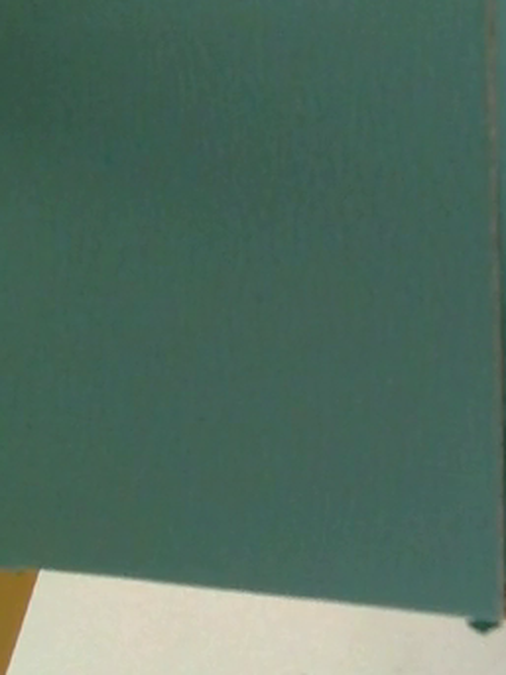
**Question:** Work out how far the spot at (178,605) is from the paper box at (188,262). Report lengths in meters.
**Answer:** Just about 0.308 m.

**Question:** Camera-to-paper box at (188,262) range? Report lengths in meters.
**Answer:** Roughly 0.052 m.

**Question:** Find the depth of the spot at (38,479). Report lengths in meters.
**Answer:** About 0.057 m.

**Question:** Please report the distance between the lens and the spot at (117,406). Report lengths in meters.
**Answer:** Close to 0.055 m.

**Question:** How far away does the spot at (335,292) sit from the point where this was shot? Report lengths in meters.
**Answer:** 0.049 m.

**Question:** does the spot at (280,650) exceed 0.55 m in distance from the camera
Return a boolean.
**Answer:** False

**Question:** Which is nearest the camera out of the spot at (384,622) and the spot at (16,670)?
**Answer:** It's the spot at (384,622).

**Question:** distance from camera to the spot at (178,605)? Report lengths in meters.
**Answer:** It's roughly 0.335 m from the lens.

